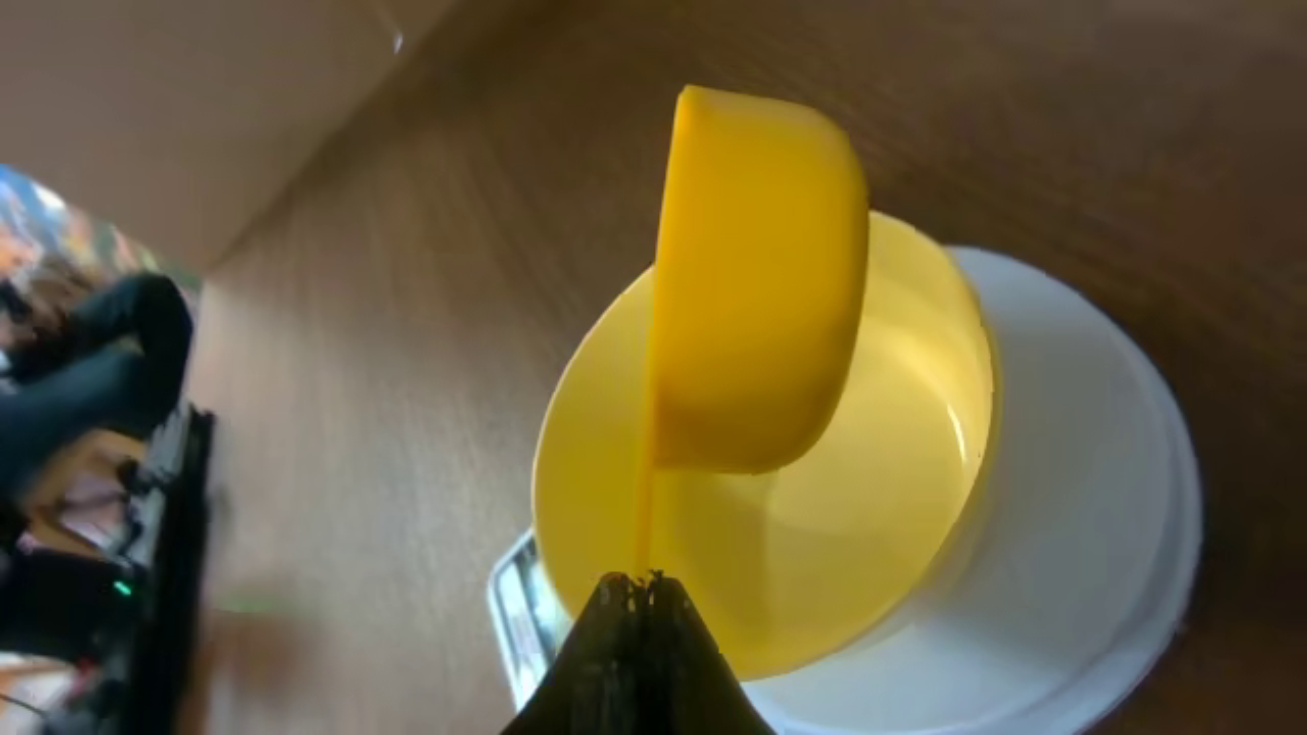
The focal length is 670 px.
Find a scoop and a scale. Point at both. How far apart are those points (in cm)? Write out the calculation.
Scoop: pixel (760, 268), depth ≈ 9.8 cm
Scale: pixel (1013, 656), depth ≈ 14.2 cm
Gap in the image plane ≈ 9.9 cm
Depth gap = 14.2 − 9.8 = 4.4 cm
Total distance = √(gap in the image plane² + depth gap²) = √(9.9² + 4.4²) = 10.8 cm
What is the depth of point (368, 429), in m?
0.418
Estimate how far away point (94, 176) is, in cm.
75.6
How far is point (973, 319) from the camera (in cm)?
13.1
